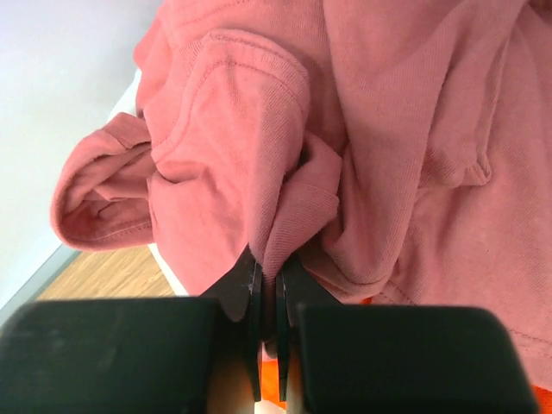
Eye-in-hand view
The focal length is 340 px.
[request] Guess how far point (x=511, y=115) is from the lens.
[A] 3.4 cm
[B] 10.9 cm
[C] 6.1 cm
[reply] B
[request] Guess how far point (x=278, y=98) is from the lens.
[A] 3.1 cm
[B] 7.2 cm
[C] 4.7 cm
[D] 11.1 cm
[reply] D
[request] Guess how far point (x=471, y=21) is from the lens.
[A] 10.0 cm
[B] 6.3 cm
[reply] A
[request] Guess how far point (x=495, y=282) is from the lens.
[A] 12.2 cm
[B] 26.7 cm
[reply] A
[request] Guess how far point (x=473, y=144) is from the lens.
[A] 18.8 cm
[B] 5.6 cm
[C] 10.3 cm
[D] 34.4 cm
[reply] C
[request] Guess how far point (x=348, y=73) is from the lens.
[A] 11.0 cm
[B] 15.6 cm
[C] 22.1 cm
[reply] A
